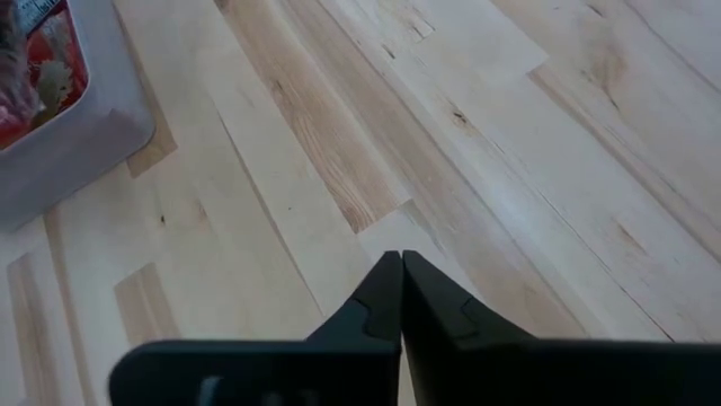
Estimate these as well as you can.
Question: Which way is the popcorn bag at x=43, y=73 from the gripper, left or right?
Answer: left

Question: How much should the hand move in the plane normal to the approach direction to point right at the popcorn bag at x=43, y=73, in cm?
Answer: left by 25.0, up by 5.2

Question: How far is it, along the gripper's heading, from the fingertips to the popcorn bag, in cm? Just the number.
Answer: 19.0

